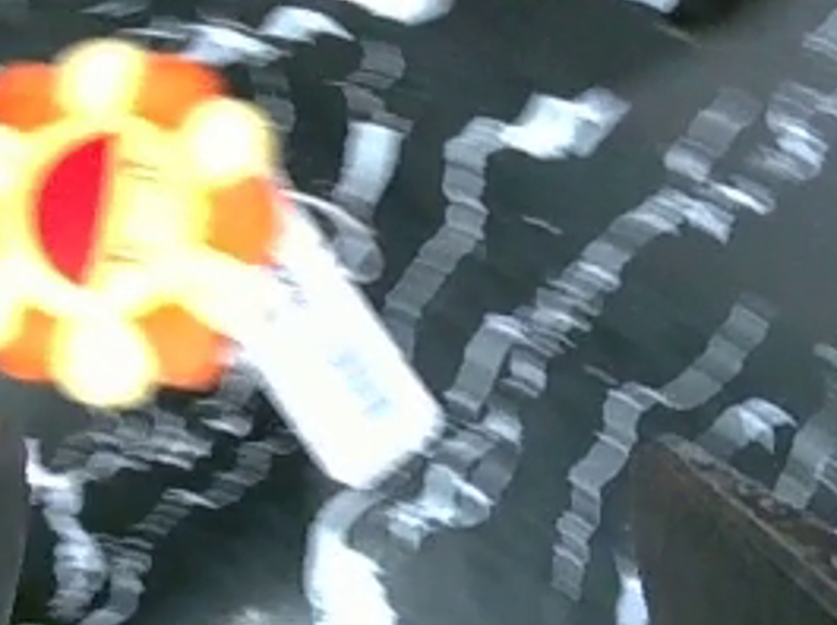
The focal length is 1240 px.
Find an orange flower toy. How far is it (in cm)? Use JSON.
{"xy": [96, 213], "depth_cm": 22.9}
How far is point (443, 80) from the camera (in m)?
0.27
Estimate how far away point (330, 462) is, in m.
0.26
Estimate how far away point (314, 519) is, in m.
0.26
